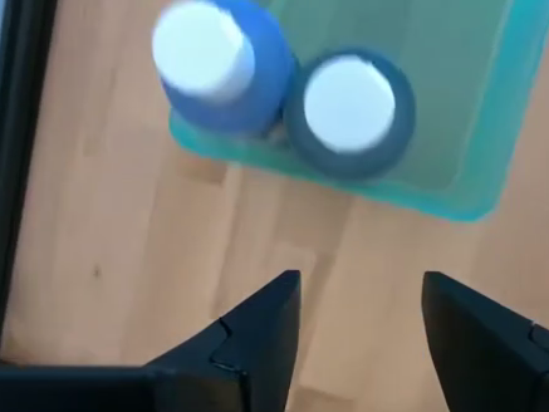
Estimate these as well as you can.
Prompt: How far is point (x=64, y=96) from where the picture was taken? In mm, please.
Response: 317 millimeters.

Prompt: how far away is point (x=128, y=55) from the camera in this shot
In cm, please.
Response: 30.5 centimeters.

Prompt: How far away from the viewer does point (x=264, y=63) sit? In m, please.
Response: 0.147 meters.

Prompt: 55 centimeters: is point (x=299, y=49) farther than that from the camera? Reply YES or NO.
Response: NO.

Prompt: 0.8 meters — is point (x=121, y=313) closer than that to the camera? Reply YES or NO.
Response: YES.

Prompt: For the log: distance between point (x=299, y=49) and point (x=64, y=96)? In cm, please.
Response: 17.5 centimeters.

